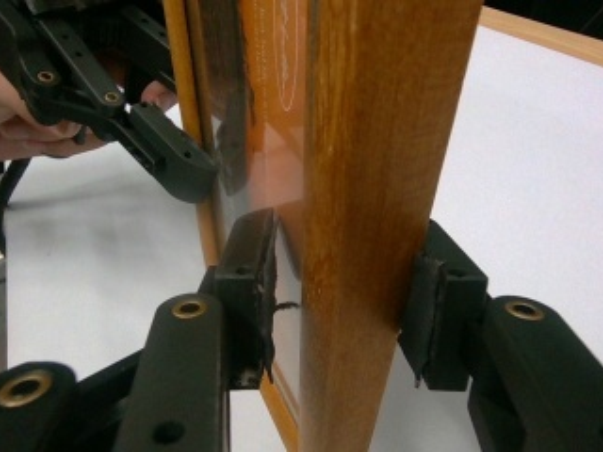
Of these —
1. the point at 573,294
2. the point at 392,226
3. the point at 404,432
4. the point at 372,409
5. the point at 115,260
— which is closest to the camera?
the point at 392,226

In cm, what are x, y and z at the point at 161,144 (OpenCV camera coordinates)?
(-5.3, -3.1, 15.3)

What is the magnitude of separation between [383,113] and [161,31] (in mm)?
162

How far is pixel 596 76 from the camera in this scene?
35.8 cm

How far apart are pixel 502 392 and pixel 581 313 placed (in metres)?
0.170

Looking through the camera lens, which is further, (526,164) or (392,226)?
(526,164)

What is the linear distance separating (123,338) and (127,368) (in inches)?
6.95

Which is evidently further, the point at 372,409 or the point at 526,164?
the point at 526,164

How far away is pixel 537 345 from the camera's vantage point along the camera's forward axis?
0.062 metres

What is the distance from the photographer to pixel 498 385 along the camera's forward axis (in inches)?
2.69

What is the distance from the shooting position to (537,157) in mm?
287

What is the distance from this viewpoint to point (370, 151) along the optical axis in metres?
0.064

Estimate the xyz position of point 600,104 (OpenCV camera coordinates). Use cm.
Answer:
(23.5, -9.6, 32.6)

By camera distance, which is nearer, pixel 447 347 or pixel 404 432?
pixel 447 347

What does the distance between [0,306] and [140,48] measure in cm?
118.2

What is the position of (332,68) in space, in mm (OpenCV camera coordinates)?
(4, -22, 58)

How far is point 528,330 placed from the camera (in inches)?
2.59

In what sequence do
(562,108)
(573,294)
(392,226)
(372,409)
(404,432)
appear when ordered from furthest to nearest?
(562,108) → (573,294) → (404,432) → (372,409) → (392,226)

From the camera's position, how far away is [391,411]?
0.601 ft

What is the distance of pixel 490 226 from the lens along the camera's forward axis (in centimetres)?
24.8

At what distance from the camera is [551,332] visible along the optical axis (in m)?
0.065

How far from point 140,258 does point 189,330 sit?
8.76 inches

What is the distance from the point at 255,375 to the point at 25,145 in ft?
0.730
